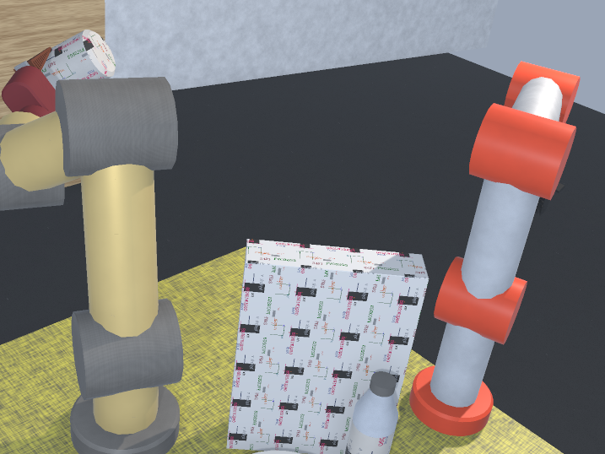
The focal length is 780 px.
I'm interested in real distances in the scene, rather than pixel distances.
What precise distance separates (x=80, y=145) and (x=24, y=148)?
116 mm

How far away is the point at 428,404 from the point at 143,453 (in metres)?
0.393

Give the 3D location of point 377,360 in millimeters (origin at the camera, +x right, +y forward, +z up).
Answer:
(91, 945, -163)

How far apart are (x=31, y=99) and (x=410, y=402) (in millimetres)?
674

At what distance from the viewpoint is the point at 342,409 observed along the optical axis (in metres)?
0.985

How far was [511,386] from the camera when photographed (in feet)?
8.453

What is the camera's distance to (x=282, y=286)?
0.884m

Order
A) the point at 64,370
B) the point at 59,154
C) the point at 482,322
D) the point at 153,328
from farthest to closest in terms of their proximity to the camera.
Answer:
the point at 64,370
the point at 482,322
the point at 153,328
the point at 59,154

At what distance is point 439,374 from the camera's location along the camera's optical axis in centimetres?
108.3

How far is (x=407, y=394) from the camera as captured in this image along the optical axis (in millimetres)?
1147

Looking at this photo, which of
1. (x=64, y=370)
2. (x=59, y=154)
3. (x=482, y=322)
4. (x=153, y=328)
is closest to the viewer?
(x=59, y=154)

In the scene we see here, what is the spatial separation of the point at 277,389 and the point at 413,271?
0.231m

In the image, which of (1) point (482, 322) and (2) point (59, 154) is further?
(1) point (482, 322)

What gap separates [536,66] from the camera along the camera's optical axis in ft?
4.125

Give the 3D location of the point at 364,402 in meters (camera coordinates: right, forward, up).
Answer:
(0.074, 0.928, -0.209)

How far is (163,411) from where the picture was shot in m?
1.012

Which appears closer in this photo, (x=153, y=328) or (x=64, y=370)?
(x=153, y=328)

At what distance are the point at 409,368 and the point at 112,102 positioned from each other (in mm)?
634

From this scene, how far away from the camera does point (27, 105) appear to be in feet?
3.398

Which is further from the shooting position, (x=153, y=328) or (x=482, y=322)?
(x=482, y=322)

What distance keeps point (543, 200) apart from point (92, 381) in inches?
35.61

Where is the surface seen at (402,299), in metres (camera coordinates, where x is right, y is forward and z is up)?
(0.115, 0.898, -0.084)

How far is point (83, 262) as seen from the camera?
2.881 metres
